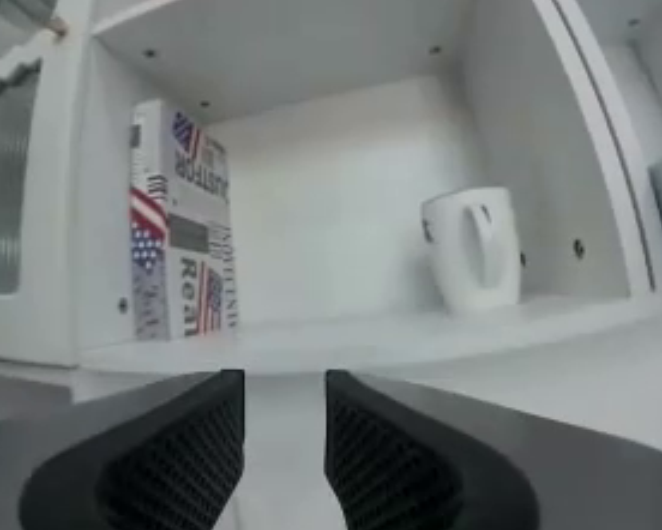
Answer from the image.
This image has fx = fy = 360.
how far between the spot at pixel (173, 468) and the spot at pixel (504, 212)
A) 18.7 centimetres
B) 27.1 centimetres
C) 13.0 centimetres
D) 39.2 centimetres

B)

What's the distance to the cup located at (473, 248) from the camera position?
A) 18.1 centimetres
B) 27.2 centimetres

B)

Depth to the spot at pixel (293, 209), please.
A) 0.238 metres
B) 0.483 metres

B)

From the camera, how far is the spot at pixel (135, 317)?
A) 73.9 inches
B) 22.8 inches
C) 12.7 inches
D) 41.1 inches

C)

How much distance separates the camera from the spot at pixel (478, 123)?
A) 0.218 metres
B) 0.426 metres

B)

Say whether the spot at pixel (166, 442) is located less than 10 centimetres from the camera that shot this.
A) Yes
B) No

A)

